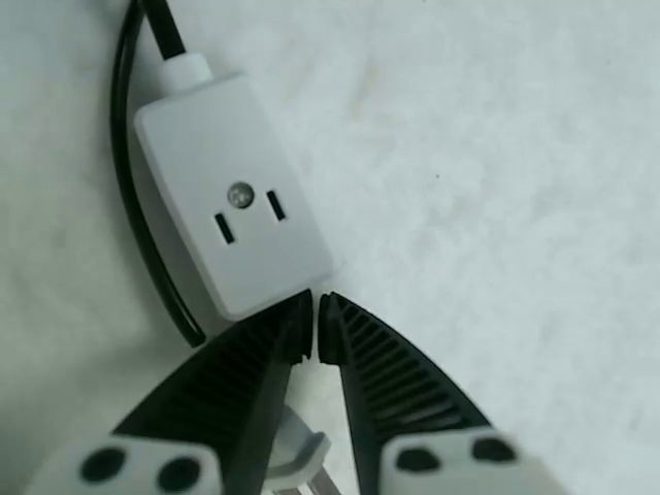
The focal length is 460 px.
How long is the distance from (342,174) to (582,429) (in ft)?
0.349

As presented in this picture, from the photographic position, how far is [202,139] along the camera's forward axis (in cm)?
10.6

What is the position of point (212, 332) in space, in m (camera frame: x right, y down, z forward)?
(-0.034, 0.022, 0.122)

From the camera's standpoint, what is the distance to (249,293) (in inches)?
4.30

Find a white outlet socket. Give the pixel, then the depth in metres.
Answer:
(232, 190), 0.109 metres

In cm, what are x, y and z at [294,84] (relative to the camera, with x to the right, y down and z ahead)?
(-1.2, -4.4, 12.4)

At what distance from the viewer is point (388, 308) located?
130mm

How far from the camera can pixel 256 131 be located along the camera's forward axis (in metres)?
0.109

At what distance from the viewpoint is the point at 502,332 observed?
0.136 meters

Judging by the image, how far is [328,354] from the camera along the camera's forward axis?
0.118 metres

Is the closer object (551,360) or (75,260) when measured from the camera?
(75,260)

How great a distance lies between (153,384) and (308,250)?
0.171 feet

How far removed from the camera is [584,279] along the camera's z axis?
0.141m

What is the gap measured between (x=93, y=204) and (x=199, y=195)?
30 millimetres

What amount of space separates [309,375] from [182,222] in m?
0.053

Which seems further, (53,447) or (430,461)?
(53,447)

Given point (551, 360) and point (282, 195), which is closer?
point (282, 195)

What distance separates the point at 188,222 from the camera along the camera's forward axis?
0.347 ft
